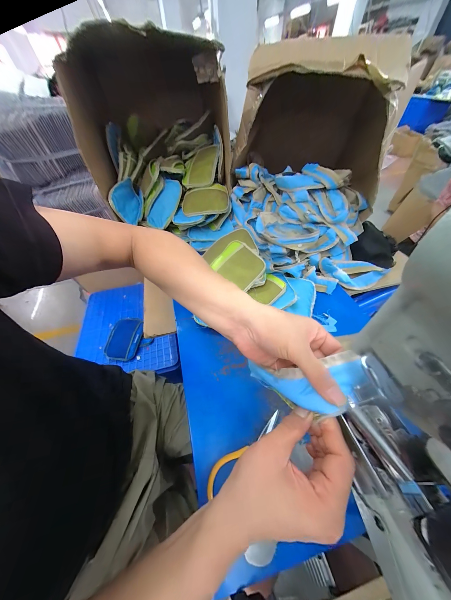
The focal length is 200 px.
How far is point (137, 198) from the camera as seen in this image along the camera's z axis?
0.821 m

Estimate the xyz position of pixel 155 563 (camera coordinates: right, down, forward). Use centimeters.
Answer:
(-6.5, 24.7, 18.3)

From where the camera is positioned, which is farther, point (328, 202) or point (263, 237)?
point (328, 202)

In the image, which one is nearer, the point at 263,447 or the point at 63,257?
the point at 263,447

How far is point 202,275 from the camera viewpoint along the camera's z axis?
0.256 meters

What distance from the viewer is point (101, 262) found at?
266 mm

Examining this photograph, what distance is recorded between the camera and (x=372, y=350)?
146 mm

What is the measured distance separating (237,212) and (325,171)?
344 mm

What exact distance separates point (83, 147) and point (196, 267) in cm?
64.8

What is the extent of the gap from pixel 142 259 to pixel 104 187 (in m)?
0.596

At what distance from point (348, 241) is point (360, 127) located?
2.122 feet

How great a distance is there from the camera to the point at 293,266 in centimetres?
59.6

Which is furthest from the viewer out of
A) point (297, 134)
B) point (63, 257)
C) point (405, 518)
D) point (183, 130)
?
point (297, 134)

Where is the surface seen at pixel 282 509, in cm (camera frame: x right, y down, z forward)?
(4.7, 17.1, 15.9)

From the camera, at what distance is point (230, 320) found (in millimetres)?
228

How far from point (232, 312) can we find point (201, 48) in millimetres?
802

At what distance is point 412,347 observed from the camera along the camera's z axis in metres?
0.115

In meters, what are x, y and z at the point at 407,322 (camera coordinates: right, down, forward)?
(0.107, 0.013, 0.115)

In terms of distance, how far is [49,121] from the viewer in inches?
33.90

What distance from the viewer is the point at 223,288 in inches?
9.26

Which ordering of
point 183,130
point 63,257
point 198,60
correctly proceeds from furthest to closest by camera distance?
point 183,130
point 198,60
point 63,257

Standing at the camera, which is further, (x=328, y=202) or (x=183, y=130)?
(x=183, y=130)

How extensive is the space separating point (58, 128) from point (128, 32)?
2.103 ft
